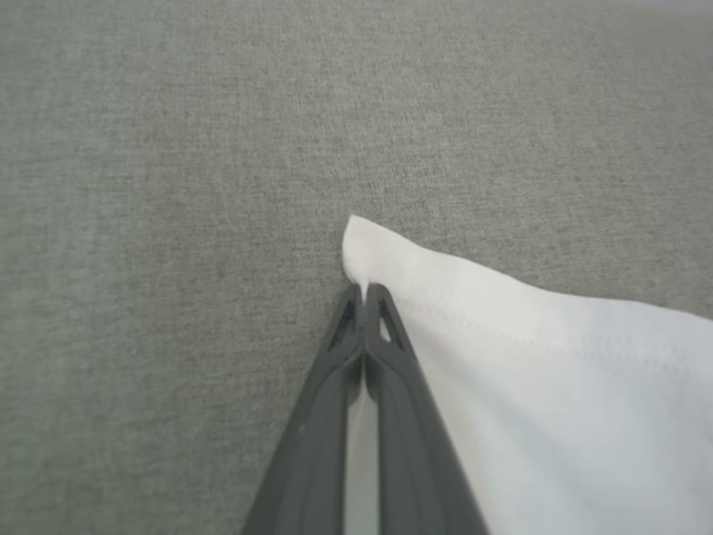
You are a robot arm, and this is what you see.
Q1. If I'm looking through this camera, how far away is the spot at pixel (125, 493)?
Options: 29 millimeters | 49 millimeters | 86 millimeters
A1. 86 millimeters

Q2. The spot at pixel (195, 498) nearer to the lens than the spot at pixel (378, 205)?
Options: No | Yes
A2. Yes

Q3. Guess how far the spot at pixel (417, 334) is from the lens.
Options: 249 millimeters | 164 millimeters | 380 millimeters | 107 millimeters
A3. 107 millimeters

